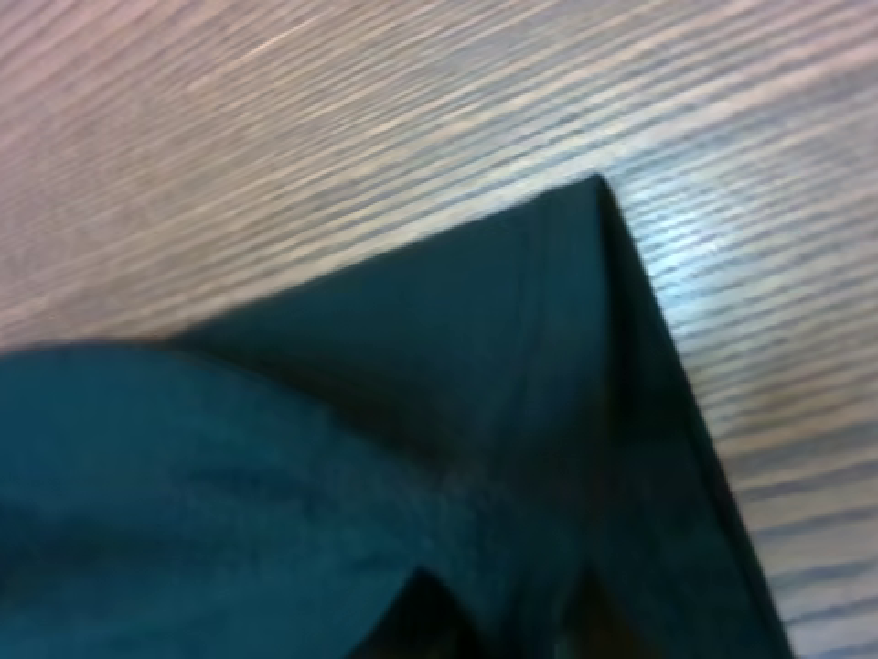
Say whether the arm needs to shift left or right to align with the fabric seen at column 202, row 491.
Left.

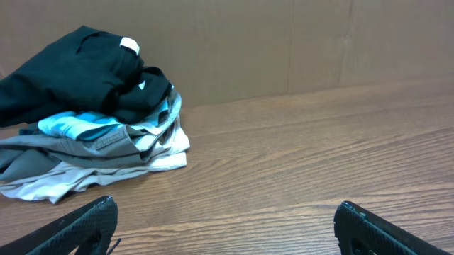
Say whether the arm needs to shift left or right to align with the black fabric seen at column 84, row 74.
Left.

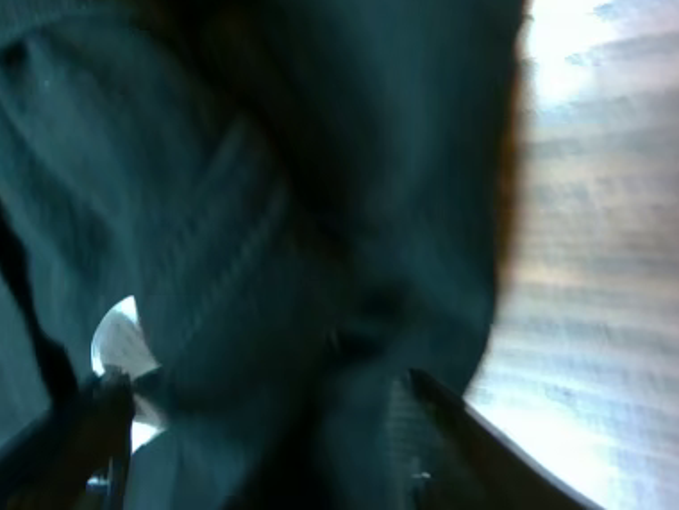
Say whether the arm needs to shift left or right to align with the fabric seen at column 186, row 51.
Left.

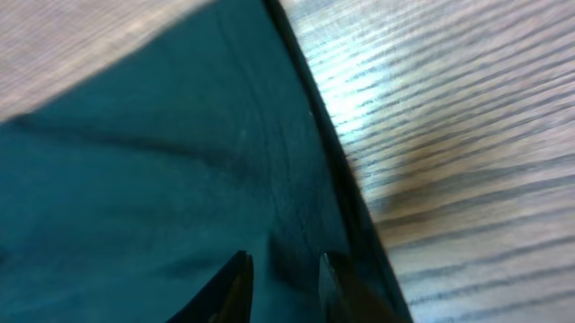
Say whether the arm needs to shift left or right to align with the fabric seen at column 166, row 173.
Left.

